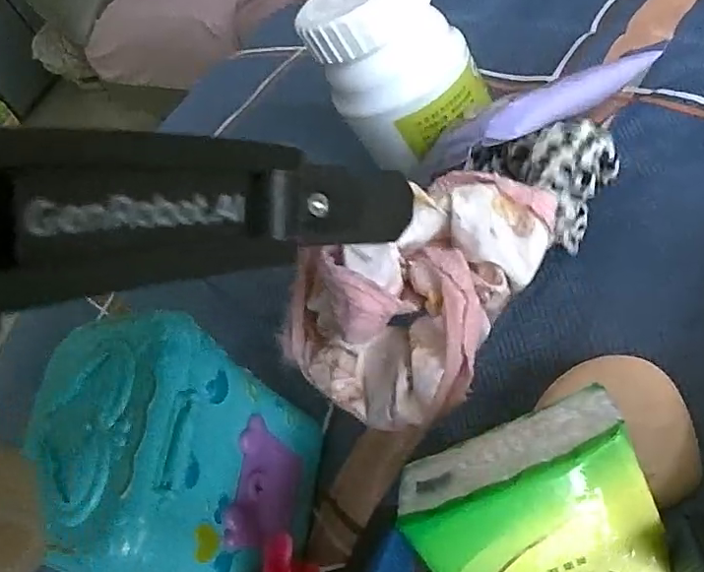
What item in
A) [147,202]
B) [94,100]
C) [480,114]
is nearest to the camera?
[147,202]

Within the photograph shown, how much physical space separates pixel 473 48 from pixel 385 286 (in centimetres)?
21.5

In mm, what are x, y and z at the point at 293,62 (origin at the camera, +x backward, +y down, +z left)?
(-396, -151, 47)

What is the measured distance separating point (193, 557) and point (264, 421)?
4.9cm

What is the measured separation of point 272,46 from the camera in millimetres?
442

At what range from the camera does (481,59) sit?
30.3 centimetres

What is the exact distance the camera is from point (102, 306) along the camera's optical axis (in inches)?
13.98

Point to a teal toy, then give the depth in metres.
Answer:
(161, 443), 0.151 metres

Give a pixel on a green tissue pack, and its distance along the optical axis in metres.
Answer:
(559,541), 0.098 metres

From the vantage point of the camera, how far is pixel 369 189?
0.143 meters

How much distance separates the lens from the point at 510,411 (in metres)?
0.183

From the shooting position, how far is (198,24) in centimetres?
86.4

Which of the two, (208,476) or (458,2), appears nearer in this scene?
(208,476)

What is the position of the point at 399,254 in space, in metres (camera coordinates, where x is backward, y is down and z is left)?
(-0.157, -0.008, -0.012)

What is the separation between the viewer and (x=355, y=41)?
0.668ft

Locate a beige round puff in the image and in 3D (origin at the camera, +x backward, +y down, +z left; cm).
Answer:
[658, 406], at (-14.3, 3.2, -8.0)

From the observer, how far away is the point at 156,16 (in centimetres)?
97.6

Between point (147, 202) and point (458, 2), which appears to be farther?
point (458, 2)

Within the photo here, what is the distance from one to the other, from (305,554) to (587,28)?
0.276 meters

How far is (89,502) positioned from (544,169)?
0.165m
